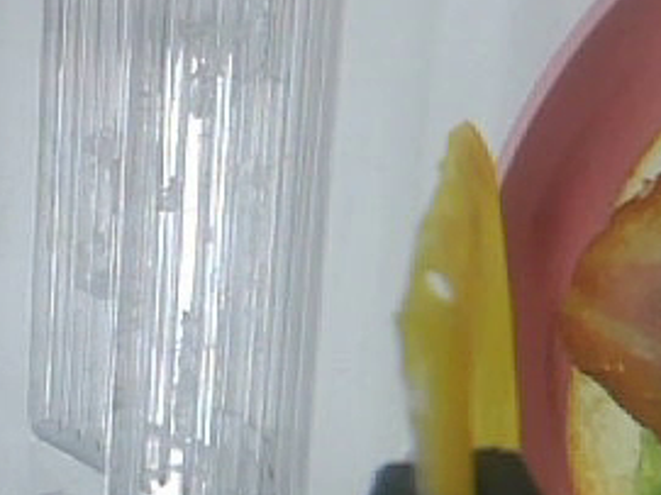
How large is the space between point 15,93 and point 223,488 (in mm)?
151

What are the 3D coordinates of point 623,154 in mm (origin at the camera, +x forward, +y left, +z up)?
(209, -51, 16)

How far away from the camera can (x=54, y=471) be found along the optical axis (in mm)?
396

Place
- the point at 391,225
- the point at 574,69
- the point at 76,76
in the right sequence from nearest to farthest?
the point at 574,69 < the point at 391,225 < the point at 76,76

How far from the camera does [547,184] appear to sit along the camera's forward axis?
8.33 inches

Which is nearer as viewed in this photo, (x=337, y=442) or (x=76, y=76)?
(x=337, y=442)

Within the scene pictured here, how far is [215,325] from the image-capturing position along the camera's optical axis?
0.320m

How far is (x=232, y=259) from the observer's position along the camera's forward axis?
0.315 m

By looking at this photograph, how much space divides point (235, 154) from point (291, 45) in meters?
0.034

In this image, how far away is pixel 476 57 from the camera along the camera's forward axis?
10.08 inches

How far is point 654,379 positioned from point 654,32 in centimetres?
5.7

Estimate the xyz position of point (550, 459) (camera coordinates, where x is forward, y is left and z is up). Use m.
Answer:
(0.222, -0.040, -0.039)

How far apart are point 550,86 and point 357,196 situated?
0.275 ft

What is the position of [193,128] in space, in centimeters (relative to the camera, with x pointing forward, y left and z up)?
(32.3, 3.6, 3.1)

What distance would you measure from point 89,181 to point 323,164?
4.25 inches

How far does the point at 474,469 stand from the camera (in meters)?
0.113

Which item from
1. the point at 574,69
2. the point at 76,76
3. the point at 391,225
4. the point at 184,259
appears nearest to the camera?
the point at 574,69

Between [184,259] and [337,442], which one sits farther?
[184,259]

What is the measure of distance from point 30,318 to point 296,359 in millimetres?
136

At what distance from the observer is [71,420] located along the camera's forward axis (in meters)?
0.392

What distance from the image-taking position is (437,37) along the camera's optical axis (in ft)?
0.859

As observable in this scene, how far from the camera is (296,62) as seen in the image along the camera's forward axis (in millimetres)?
293

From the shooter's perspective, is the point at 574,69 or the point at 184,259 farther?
the point at 184,259
